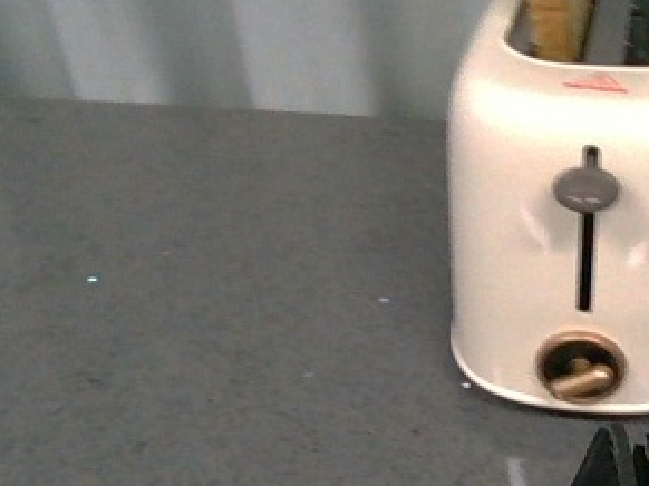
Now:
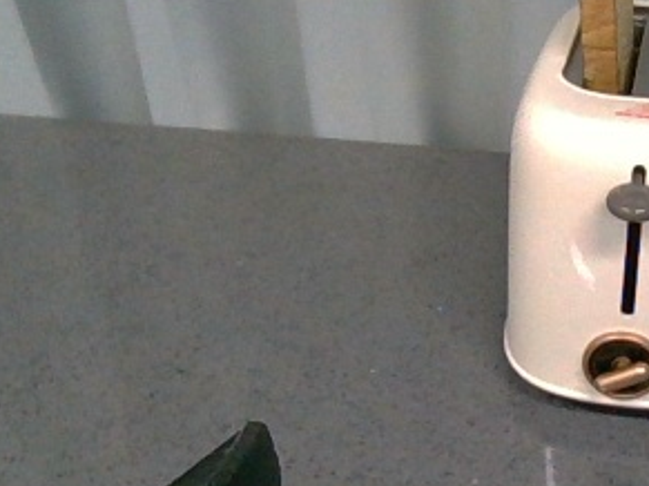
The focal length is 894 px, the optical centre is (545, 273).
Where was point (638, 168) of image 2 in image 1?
[590, 149]
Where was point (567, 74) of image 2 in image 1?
[513, 40]
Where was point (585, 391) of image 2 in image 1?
[540, 395]
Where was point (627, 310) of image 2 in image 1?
[584, 308]
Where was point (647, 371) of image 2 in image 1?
[608, 373]
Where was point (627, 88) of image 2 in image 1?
[581, 53]
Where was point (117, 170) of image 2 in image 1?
[35, 151]
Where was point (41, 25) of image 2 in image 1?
out of view
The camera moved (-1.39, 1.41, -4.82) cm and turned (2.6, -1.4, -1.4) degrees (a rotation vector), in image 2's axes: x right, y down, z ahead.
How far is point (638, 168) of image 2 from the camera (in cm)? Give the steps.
In image 1: (590, 149)
Lens distortion: small
Without the rotation = (590, 149) rotated by (-2.6, 1.4, 1.4) degrees = (614, 191)
Shift in x = 614 - 638 = -24 px
Pixels from centre = 614 - 545 = 69 px
Depth = (focal length × move right - pixels from centre × move ahead) / shift = (894 × (-1.39) - 69 × (-4.82)) / (-24) = (-1242.66 - (-332.58)) / (-24) = -910.08 / (-24) = 37.9 cm
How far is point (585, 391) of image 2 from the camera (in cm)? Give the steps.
In image 1: (540, 395)
Lens distortion: small
Without the rotation = (540, 395) rotated by (-2.6, 1.4, 1.4) degrees = (558, 437)
Shift in y = 437 - 391 = 46 px
Pixels from centre = 437 - 273 = 164 px
Depth = (focal length × move down - pixels from centre × move ahead) / shift = (894 × 1.41 - 164 × (-4.82)) / 46 = (1260.54 - (-790.48)) / 46 = 2051.02 / 46 = 44.6 cm
